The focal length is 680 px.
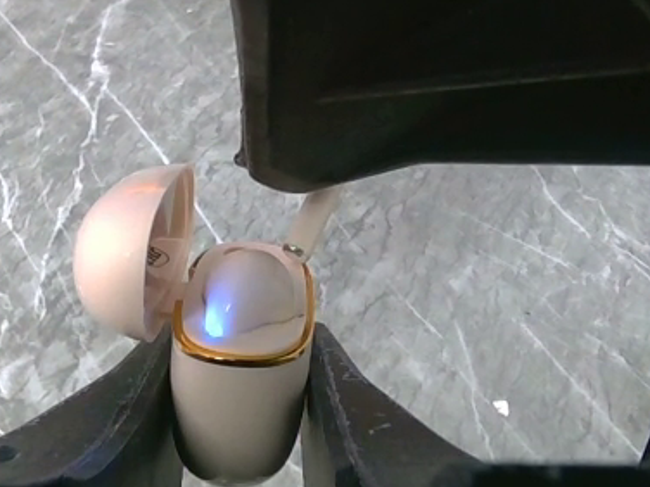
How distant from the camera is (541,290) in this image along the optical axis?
423mm

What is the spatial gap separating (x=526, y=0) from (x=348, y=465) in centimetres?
5.2

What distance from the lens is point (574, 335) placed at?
1.332ft

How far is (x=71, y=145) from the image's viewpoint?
17.39 inches

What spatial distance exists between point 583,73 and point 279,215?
14.31 inches

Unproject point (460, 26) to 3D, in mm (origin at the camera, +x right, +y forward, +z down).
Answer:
(15, 76, -24)

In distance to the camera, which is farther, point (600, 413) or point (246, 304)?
point (600, 413)

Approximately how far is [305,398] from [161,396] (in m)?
0.02

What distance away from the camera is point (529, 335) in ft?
1.32

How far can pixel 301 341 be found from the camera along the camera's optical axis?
0.338ft

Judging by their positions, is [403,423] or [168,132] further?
[168,132]

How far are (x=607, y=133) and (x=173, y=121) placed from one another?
414 mm

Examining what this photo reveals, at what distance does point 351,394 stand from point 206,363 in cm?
2.2

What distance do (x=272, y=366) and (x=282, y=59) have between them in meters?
0.04

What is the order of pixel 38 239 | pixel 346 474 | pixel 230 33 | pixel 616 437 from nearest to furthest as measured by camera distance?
pixel 346 474 < pixel 616 437 < pixel 38 239 < pixel 230 33

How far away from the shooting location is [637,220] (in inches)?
18.67

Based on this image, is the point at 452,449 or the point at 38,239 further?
the point at 38,239

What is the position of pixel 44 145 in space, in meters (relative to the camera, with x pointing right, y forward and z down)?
(-0.187, 0.438, -0.065)

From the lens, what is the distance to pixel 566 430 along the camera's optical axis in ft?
1.20

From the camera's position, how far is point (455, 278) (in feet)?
1.37

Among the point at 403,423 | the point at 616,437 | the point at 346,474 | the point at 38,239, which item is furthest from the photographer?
the point at 38,239

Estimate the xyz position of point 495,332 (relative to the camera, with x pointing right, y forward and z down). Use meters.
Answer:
(0.098, 0.399, 0.052)

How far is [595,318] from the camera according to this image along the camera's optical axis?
16.37 inches
